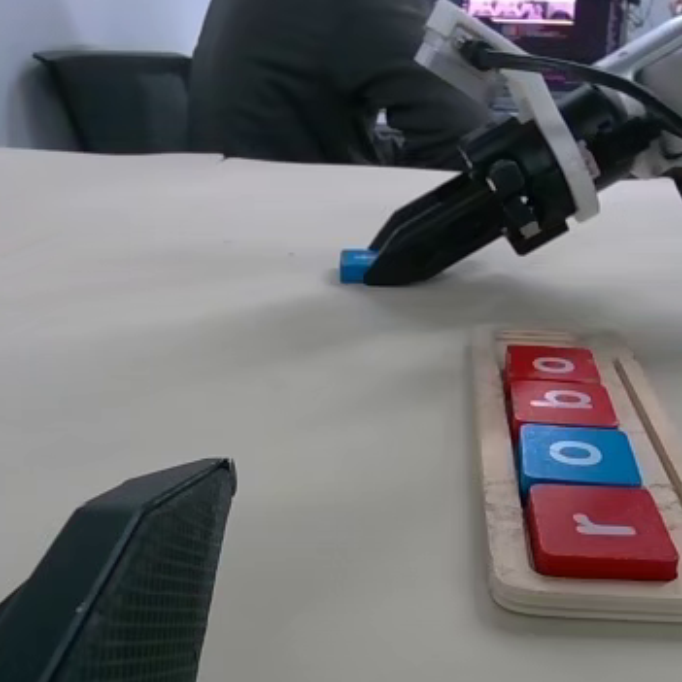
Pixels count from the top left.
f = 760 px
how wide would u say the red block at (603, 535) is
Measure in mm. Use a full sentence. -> To fit around the red block at (603, 535), the fingers should spread 33 millimetres.
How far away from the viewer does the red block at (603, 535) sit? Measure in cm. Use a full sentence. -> In camera coordinates, the red block at (603, 535) has a depth of 17.4 centimetres.
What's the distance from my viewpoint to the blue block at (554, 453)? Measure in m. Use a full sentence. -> The distance from the camera to the blue block at (554, 453) is 0.203 metres.
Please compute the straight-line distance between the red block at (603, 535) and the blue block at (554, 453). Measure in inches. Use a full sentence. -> A straight line from the red block at (603, 535) to the blue block at (554, 453) would be 1.4 inches long.
